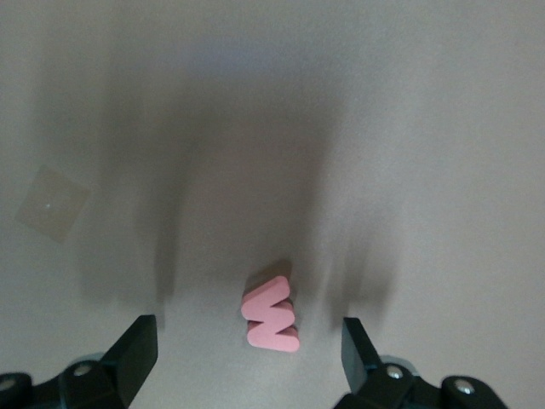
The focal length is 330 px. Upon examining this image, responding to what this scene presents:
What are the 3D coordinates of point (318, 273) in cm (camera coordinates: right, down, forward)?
(2.1, 3.2, 15.9)

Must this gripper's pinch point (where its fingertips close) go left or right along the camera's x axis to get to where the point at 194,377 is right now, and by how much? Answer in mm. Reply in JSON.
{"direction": "left", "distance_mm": 30}

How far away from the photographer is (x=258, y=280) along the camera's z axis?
0.520ft

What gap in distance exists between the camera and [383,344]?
16.7 cm

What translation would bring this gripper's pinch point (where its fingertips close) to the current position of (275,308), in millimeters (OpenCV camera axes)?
(11, -12, -10)

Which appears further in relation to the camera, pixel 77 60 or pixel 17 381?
pixel 77 60

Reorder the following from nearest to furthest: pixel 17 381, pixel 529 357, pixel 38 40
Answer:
pixel 17 381 → pixel 38 40 → pixel 529 357

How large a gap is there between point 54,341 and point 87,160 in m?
0.092

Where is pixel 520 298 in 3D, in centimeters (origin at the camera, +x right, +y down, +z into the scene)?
(12.4, 4.7, 16.5)

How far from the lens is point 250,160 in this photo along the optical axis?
5.81 inches

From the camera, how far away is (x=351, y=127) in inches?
5.76

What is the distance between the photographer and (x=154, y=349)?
14.7cm

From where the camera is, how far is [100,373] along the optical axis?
10.5 cm

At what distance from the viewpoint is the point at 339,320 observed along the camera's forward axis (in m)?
0.164

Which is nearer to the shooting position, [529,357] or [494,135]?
[494,135]

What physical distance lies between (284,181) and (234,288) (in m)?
0.057

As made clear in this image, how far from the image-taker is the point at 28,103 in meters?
0.140

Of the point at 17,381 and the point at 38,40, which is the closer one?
the point at 17,381

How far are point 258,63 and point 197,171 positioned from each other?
5.4cm

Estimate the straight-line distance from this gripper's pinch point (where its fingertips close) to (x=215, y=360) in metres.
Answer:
0.026

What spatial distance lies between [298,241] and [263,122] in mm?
57

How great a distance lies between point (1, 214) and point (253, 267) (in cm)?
11.7

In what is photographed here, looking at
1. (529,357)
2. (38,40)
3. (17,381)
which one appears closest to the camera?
(17,381)

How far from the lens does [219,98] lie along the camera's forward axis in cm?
14.2

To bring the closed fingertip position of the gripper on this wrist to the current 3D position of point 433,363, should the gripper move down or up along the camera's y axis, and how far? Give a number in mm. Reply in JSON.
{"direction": "down", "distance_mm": 22}

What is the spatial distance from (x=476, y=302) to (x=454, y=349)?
0.027 meters

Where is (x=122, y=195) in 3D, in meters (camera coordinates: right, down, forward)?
(-0.069, -0.005, 0.148)
